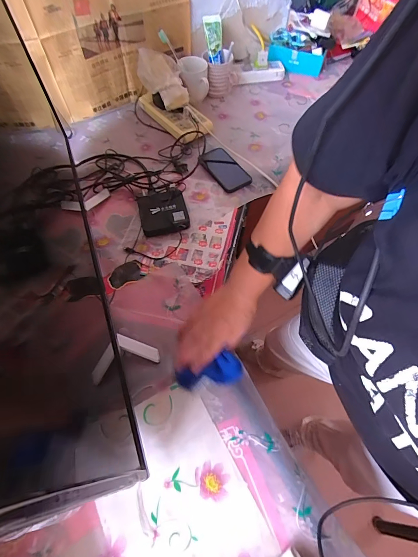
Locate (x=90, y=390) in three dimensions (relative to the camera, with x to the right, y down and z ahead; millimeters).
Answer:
(-191, 180, 510)

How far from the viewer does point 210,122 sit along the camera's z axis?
78.6cm

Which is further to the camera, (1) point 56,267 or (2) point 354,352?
(1) point 56,267

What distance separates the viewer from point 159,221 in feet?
2.106

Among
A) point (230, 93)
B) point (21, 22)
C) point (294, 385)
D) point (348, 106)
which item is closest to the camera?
point (348, 106)

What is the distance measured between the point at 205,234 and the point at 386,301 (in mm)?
464

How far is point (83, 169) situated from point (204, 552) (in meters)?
0.734

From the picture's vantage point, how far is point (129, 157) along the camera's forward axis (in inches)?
29.52

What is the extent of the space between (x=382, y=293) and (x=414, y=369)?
5.6 cm

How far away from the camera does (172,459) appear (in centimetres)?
45.5

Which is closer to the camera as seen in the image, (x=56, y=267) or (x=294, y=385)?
(x=56, y=267)

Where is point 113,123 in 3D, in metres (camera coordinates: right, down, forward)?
(-0.249, -0.406, 0.806)

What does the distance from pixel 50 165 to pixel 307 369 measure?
2.487 ft

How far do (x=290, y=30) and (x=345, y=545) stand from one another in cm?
115.9

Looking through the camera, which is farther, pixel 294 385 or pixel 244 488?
pixel 294 385

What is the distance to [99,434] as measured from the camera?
18.45 inches

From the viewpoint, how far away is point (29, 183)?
0.692m

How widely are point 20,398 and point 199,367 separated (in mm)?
285

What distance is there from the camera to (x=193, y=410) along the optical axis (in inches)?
19.25

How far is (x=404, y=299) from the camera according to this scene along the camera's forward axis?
21.4 cm

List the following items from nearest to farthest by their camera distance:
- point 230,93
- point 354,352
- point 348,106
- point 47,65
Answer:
1. point 348,106
2. point 354,352
3. point 47,65
4. point 230,93

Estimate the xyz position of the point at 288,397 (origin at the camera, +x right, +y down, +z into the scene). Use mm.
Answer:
(291, 434, 1165)

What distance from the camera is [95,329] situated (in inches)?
22.22
